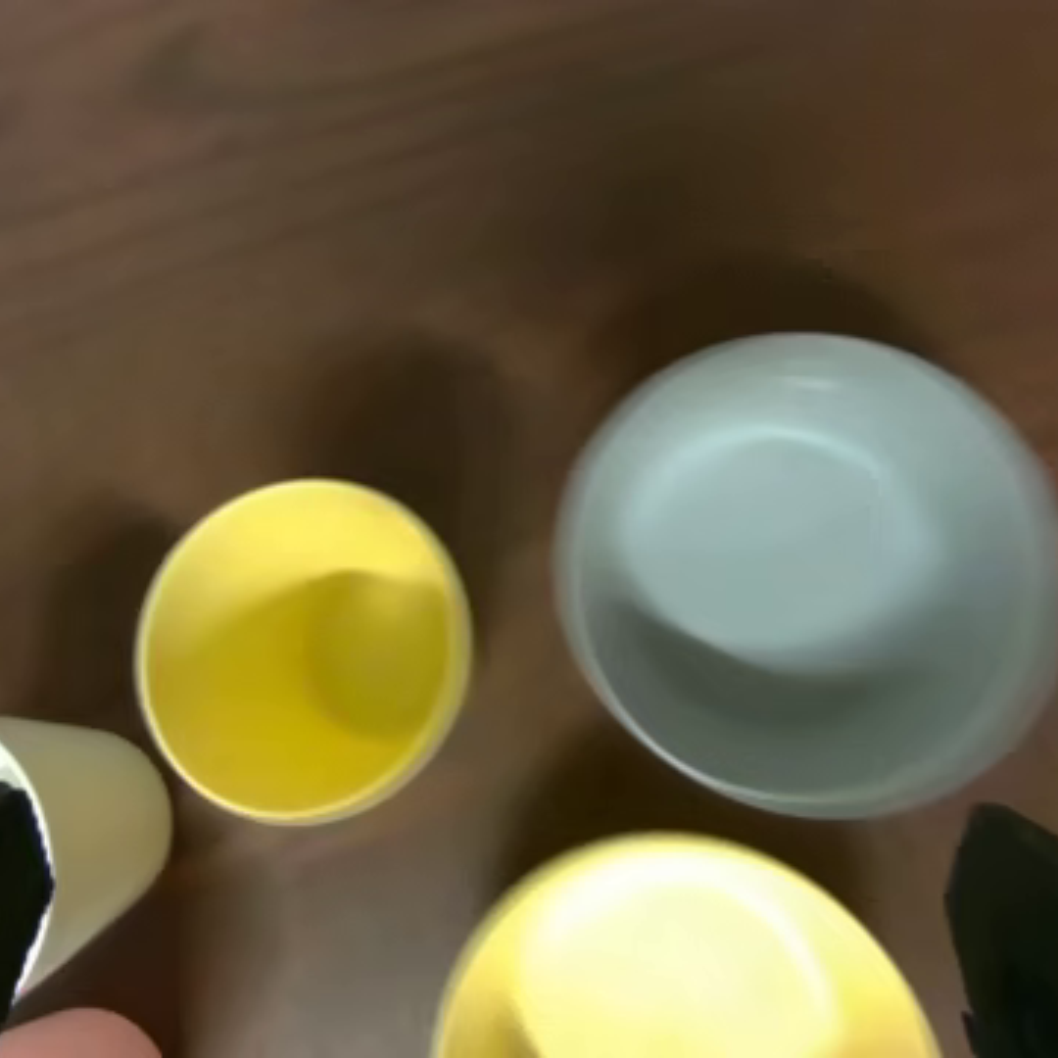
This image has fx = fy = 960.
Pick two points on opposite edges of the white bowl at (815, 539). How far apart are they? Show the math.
Actual size ≈ 12.2 cm
Edges: (815, 336), (815, 815)
Size in the image = 815 - 336 = 479 px
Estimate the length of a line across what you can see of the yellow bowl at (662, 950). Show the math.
Actual size ≈ 10.2 cm
Edges: (468, 946), (880, 946)
Size in the image = 880 - 468 = 412 px
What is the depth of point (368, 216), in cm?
32.4
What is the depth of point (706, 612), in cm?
28.5
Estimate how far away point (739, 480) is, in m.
0.292
